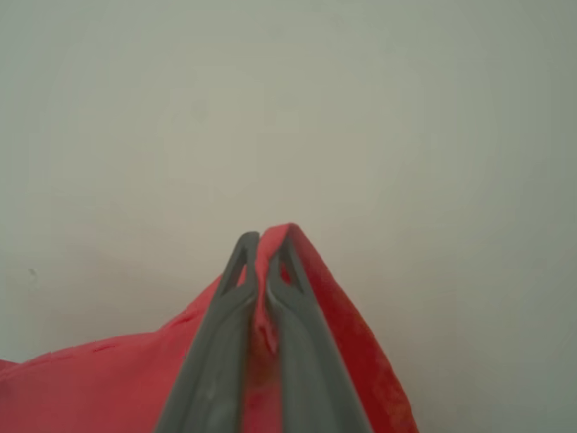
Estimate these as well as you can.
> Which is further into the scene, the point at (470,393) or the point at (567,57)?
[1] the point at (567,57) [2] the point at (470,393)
2
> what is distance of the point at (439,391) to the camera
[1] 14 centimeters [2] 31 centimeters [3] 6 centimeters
2
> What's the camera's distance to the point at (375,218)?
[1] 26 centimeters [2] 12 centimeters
1
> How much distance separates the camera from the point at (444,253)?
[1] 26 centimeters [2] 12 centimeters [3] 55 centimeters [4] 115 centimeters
1
